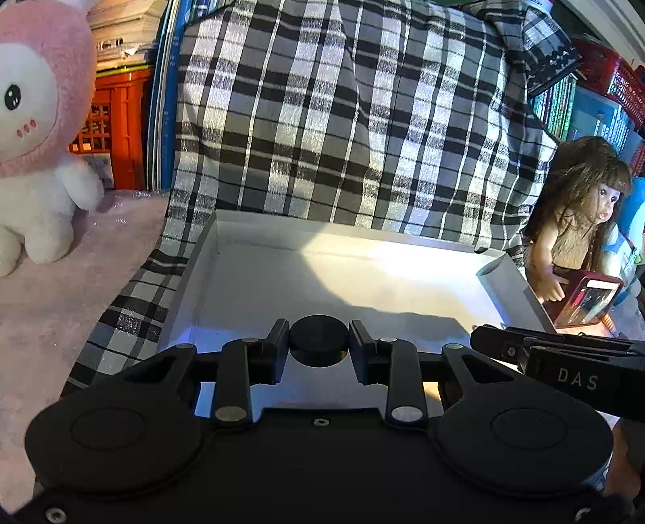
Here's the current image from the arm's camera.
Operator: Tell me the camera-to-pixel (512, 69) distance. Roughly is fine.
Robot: 23 cm
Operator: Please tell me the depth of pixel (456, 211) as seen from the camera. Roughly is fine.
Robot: 29 cm
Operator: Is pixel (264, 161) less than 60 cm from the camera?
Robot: Yep
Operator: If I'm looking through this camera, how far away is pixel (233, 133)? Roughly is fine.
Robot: 23 cm
